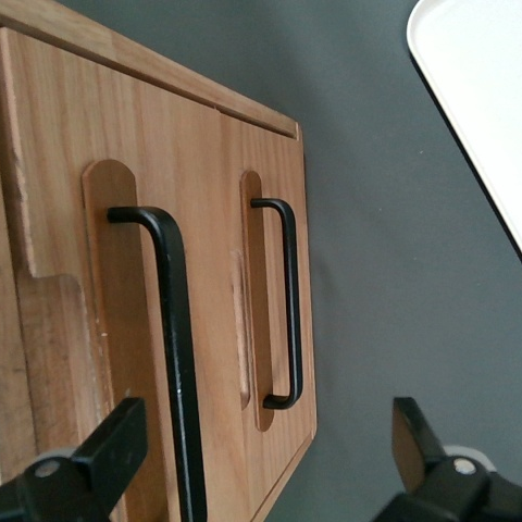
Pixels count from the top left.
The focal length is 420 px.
How much farther forward along the gripper's pointing direction is the thin black bar handle at pixel <151, 218> than the fingertips? Round it. Tell me briefly.
Around 0.03 metres to go.
In the gripper's own frame, what is the left/right and up/down move toward the thin black bar handle at pixel <151, 218>? Round it. Tell me briefly.
The move is 0.05 metres left and 0.07 metres up.
